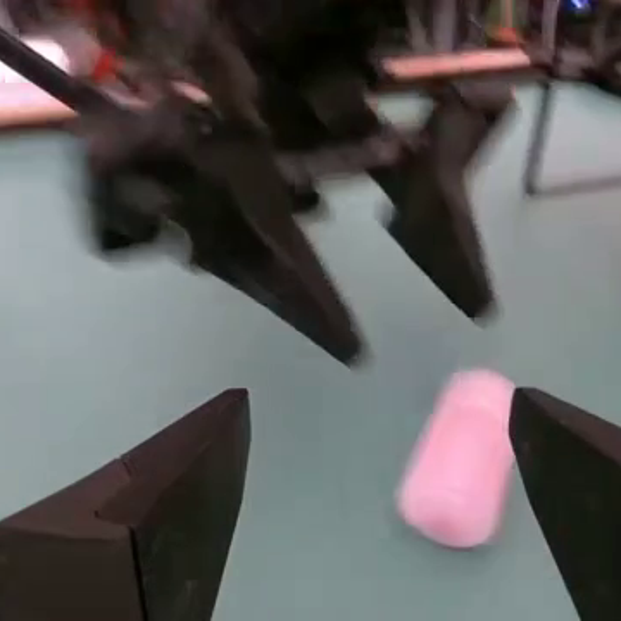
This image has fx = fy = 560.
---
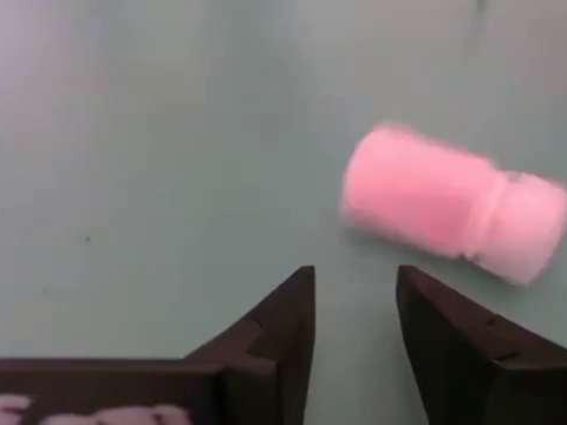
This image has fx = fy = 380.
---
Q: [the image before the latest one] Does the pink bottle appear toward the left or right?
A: Right
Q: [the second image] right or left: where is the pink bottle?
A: Right
